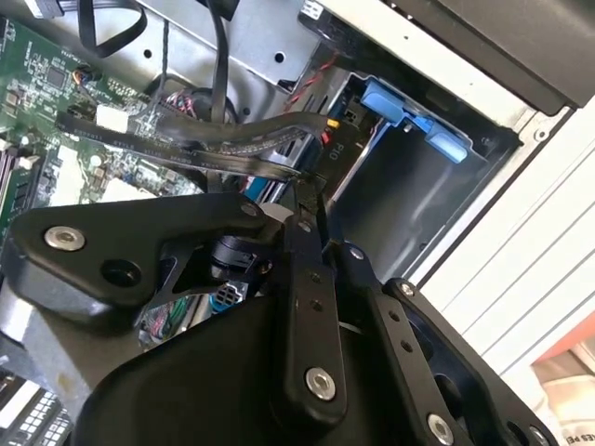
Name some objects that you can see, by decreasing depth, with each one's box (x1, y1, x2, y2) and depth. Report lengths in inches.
1. green circuit board: [0, 17, 201, 249], 11.4 in
2. black plastic panel: [337, 129, 516, 281], 8.3 in
3. blue plastic latch: [361, 79, 471, 164], 5.4 in
4. black plastic panel: [393, 0, 595, 115], 4.7 in

